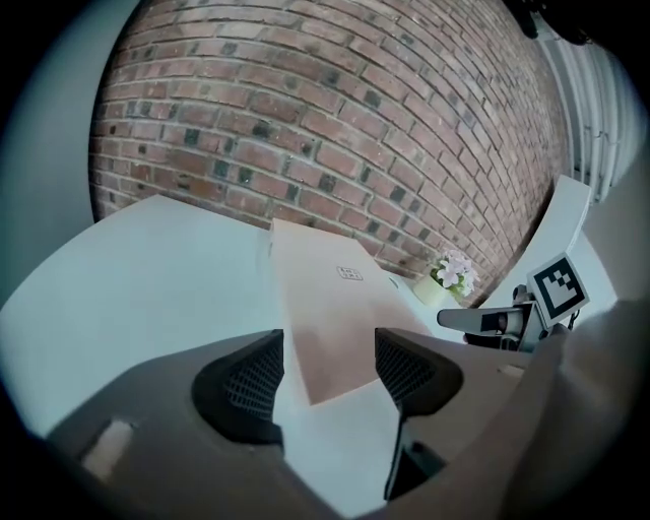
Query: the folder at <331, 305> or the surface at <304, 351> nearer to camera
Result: The surface at <304, 351>.
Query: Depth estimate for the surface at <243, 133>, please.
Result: 0.258 m.
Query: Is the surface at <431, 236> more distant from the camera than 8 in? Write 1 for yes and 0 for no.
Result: 1
